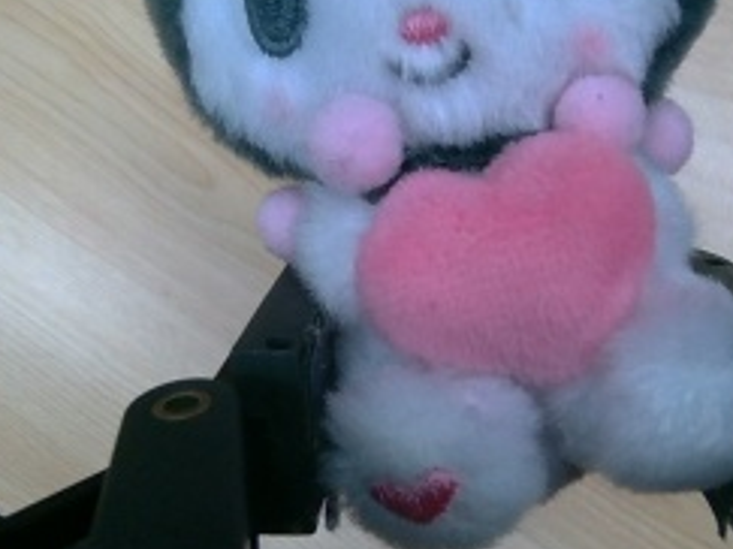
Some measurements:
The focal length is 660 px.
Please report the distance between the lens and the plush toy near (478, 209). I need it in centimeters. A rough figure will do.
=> 7cm
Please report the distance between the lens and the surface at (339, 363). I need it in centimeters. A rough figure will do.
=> 9cm
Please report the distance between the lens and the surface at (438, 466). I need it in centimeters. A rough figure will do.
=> 7cm
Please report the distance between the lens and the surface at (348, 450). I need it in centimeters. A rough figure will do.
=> 8cm
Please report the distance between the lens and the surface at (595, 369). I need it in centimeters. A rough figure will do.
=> 7cm
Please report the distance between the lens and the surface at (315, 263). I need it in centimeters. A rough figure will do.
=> 9cm
